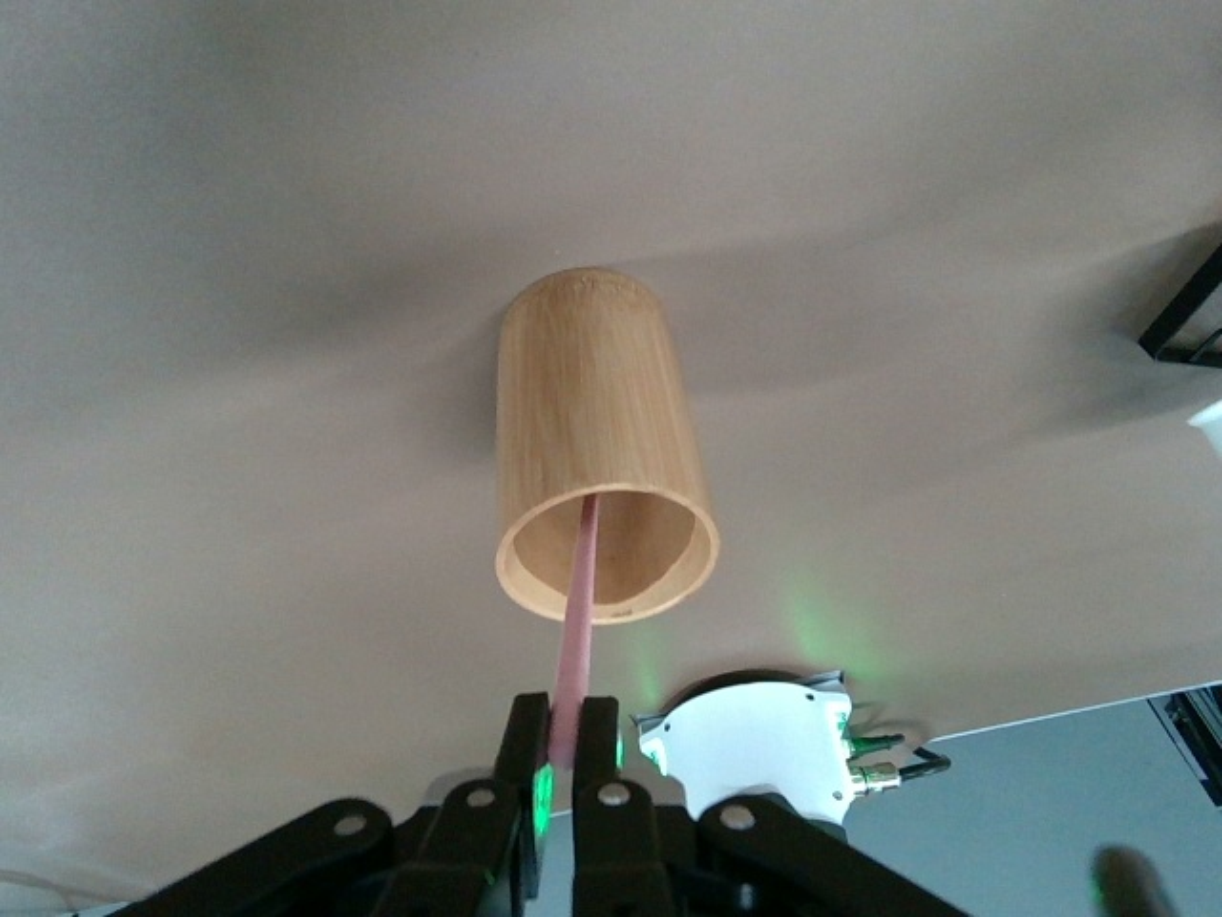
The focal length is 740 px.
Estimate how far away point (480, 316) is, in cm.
33.3
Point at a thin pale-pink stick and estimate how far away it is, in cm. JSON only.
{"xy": [569, 692], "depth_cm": 16.3}
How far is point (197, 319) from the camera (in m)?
0.319
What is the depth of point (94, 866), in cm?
78.8
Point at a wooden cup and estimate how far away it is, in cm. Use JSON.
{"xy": [592, 402], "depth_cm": 26.0}
